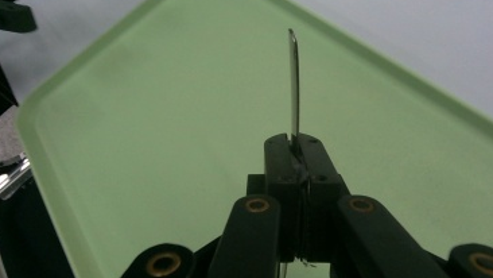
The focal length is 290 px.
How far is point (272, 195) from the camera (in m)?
0.08
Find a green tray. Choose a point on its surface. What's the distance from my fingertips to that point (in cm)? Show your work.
Where the fingertips would meet: pixel (289, 158), depth ≈ 11.2 cm
Green tray: pixel (148, 123), depth ≈ 26.0 cm
Ahead = object depth - fingertip depth = 26.0 - 11.2 = 14.8 cm
Right of the fingertips ≈ -11.3 cm
Down from the fingertips ≈ -2.2 cm
Total distance = √(ahead² + right² + down²) = √(14.8² + (-11.3)² + (-2.2)²) = 18.8 cm
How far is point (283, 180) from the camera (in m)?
0.08
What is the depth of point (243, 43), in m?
0.27
